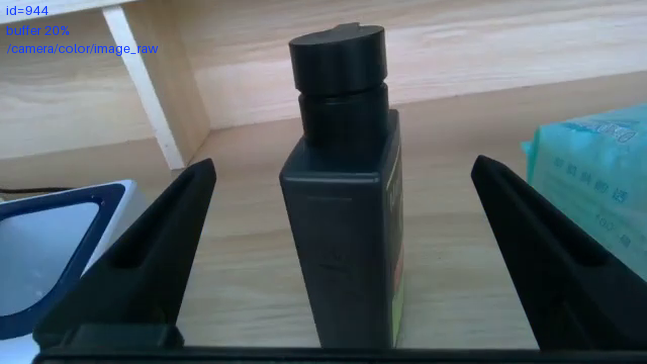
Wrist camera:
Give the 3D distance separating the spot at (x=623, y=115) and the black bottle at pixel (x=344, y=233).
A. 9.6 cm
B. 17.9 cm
B
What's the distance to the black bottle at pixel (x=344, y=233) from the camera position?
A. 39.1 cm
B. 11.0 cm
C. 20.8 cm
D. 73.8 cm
B
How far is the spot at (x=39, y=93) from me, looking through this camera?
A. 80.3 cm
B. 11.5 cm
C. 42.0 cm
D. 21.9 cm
C
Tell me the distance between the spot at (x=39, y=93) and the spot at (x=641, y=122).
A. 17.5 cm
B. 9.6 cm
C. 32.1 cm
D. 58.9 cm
D
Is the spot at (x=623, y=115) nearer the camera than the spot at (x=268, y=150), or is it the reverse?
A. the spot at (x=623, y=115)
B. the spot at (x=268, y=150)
A
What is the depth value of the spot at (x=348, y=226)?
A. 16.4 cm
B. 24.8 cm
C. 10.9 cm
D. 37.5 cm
C
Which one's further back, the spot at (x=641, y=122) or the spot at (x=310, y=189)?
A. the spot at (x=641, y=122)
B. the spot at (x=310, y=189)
A
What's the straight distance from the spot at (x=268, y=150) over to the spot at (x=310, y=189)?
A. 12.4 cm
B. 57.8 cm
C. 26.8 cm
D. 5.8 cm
C
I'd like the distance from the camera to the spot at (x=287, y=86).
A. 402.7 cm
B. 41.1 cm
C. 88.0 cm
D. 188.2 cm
B
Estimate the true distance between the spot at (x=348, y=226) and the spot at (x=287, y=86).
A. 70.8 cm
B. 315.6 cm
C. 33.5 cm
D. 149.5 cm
C
